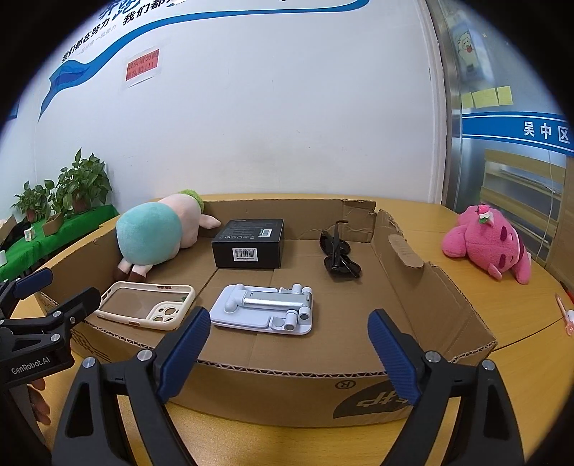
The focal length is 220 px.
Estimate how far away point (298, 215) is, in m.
0.412
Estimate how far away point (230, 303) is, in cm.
22.0
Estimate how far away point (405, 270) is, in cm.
24.6
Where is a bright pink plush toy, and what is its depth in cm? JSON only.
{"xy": [471, 241], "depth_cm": 32.6}
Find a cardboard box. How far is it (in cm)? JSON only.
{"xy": [246, 243], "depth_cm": 30.8}
